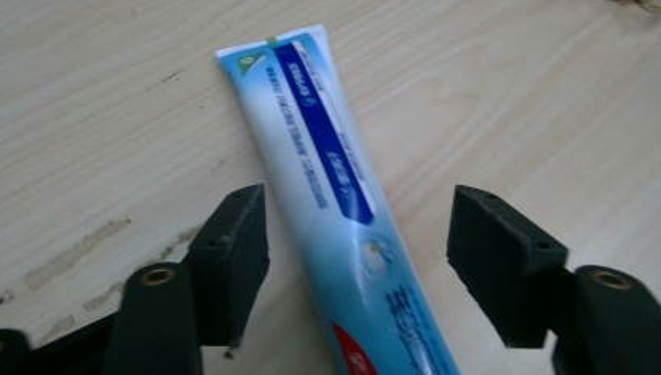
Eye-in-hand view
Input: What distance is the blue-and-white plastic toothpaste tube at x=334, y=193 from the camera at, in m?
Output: approx. 0.139 m
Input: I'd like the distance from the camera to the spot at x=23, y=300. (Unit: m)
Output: approx. 0.141 m
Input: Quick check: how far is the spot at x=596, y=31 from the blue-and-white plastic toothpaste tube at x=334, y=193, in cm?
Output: approx. 20.0 cm
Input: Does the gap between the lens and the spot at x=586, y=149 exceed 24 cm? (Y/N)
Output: N
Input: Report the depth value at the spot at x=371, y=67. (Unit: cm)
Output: approx. 19.1 cm
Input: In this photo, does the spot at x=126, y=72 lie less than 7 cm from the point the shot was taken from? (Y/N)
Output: N
